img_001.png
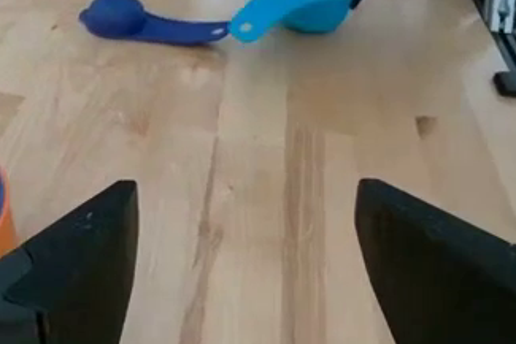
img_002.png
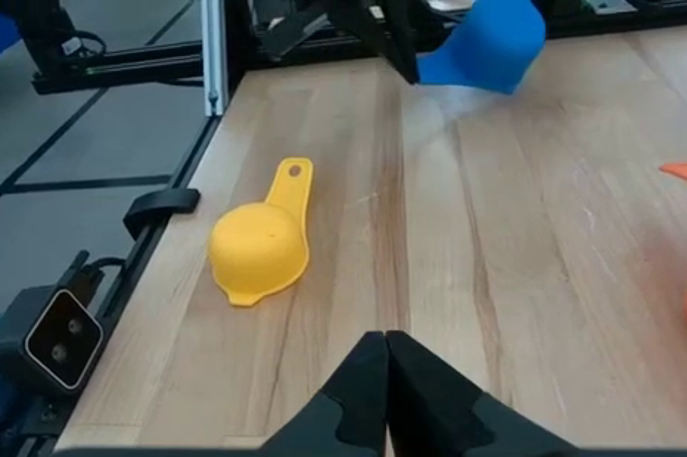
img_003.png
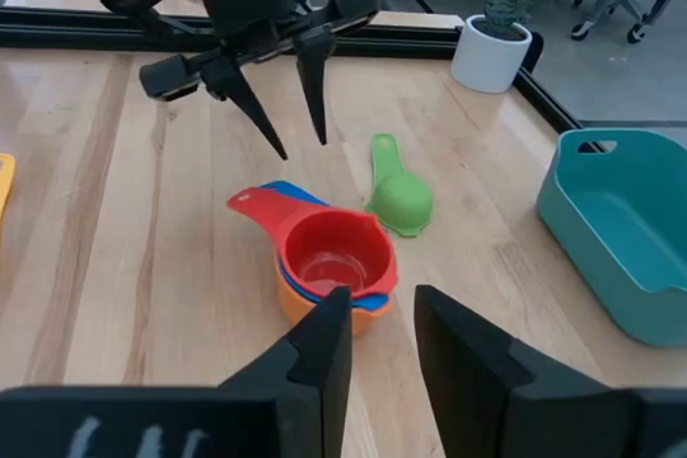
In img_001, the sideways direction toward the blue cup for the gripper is right.
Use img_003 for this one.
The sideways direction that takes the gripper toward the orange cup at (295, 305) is left.
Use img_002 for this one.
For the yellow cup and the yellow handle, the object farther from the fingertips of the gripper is the yellow handle.
